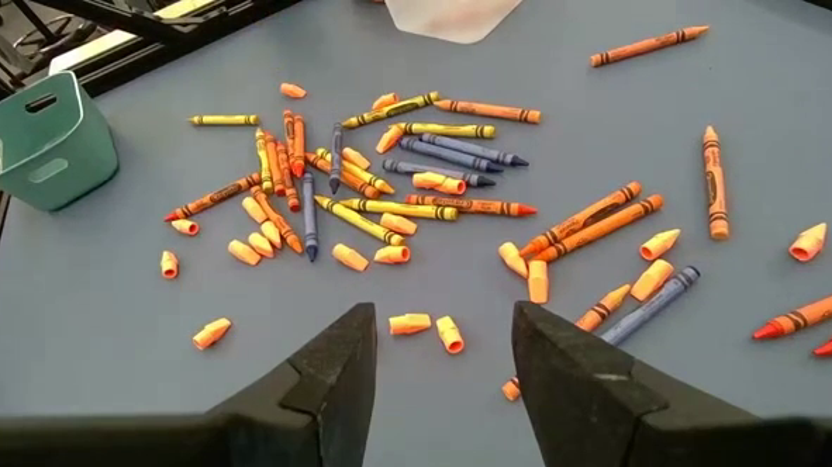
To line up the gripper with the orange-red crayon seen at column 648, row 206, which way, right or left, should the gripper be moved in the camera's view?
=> Right
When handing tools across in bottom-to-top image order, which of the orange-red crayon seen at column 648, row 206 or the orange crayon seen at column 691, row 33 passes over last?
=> The orange crayon
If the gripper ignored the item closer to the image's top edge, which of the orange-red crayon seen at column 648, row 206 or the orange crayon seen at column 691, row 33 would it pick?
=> The orange-red crayon
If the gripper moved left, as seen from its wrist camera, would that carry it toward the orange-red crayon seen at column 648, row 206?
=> No
